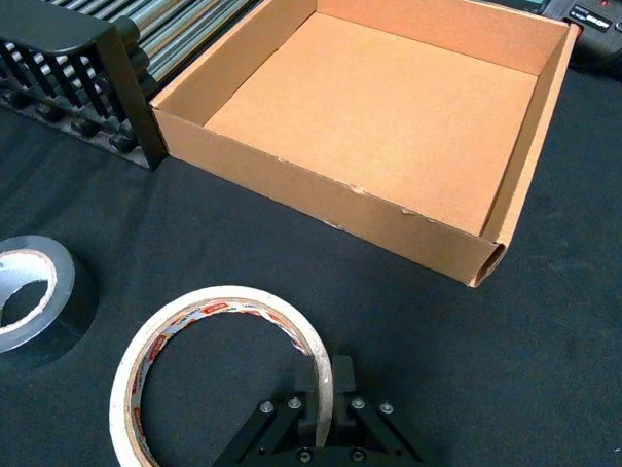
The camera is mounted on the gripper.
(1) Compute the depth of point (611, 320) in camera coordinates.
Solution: The depth is 195 mm.
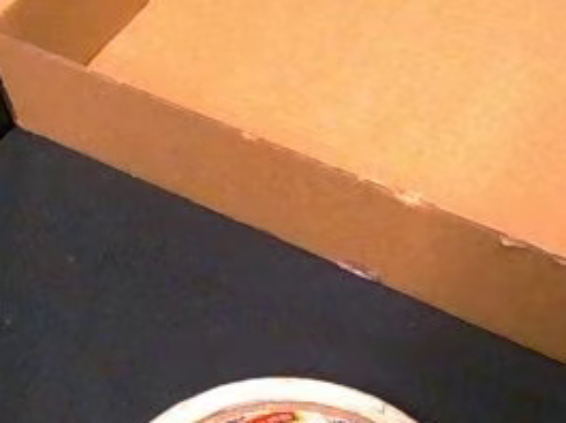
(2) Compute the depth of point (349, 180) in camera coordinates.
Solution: The depth is 199 mm.
